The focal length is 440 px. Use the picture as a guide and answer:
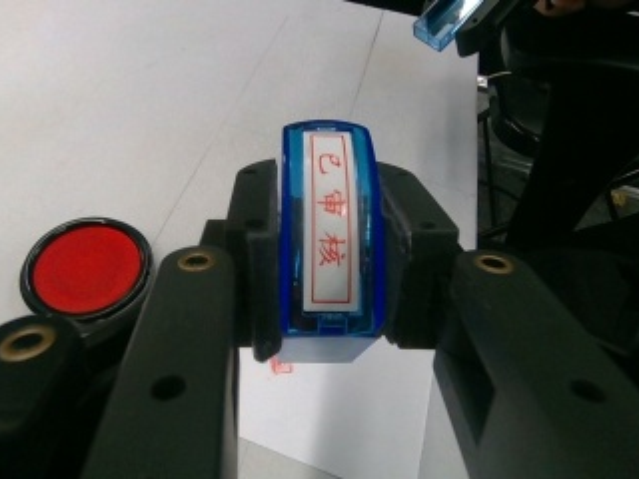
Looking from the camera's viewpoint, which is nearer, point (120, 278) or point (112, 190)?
point (120, 278)

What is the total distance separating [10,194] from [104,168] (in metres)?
0.059

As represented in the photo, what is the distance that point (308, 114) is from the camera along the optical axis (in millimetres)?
355

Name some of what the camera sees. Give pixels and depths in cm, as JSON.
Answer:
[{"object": "blue stamp", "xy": [332, 240], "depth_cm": 9.1}]

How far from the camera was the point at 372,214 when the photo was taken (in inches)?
3.70

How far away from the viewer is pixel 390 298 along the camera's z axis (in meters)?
0.093

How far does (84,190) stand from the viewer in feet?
0.900

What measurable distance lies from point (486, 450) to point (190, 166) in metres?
0.275

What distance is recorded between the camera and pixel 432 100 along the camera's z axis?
393 mm

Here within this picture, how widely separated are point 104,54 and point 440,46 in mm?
279

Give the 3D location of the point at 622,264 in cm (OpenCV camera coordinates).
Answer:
(20.9, 1.7, 31.2)

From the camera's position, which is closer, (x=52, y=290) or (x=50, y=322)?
(x=50, y=322)

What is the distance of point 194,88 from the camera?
35.3cm

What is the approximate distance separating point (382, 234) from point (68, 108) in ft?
1.040

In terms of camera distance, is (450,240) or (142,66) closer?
(450,240)

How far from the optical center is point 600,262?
1.024 ft

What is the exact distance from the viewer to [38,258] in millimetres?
227

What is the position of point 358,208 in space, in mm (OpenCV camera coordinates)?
(8, -7, 93)
